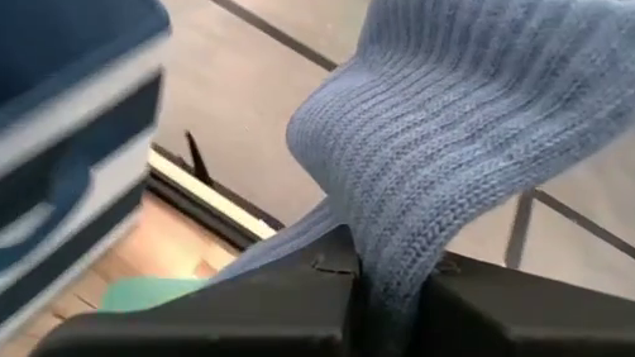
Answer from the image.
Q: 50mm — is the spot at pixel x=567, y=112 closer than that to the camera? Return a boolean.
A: false
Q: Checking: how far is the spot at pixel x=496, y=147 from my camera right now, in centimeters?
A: 7.4cm
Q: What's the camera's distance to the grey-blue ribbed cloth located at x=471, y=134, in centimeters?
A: 7.7cm
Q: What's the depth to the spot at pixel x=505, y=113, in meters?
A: 0.078m
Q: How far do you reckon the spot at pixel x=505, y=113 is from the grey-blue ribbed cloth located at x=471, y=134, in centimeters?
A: 0.8cm
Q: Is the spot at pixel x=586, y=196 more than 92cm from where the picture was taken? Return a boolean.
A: true
